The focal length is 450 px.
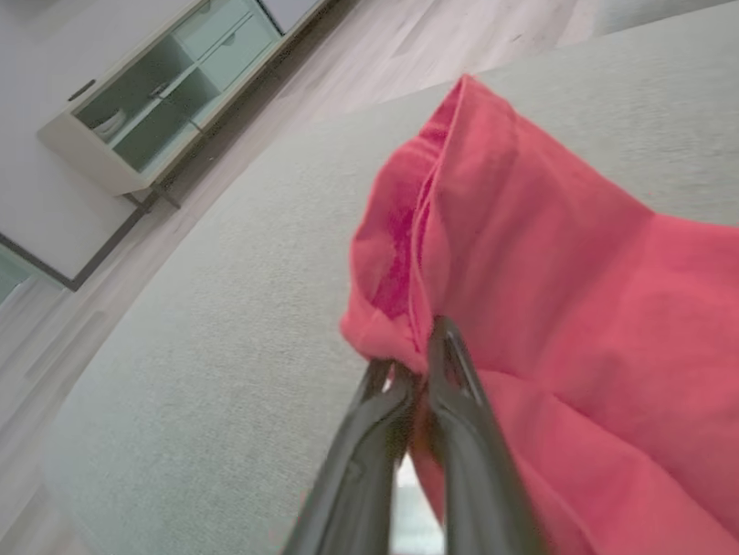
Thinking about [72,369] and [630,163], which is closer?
[630,163]

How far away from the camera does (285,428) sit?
0.250 meters

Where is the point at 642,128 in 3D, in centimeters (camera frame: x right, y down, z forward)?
(14.2, -7.8, 22.3)

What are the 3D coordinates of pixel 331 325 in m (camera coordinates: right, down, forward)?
(-0.023, 0.029, 0.275)

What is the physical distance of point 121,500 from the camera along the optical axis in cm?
32.0

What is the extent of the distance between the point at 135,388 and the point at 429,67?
1.416 m

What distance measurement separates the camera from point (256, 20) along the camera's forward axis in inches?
87.41

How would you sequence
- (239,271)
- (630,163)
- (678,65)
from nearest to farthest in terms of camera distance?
(630,163)
(678,65)
(239,271)

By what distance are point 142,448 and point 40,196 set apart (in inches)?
84.15

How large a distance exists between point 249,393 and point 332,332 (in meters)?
0.069

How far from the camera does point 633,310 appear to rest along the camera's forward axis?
141 mm

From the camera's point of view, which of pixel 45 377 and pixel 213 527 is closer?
pixel 213 527

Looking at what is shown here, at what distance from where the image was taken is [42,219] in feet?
6.723

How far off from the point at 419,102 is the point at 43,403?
178.0cm

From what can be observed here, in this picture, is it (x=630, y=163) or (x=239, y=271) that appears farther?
(x=239, y=271)

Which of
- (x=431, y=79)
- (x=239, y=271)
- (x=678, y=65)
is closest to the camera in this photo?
(x=678, y=65)

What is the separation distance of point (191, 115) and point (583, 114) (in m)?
2.196

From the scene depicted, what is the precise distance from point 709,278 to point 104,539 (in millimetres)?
379

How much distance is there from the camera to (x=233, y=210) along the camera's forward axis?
1.685 ft

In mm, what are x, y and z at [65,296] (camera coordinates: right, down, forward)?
(-1413, 92, 2218)

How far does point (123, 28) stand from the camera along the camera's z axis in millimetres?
2097

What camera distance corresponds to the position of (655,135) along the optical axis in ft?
0.702

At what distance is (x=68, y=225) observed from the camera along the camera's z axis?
6.954 feet
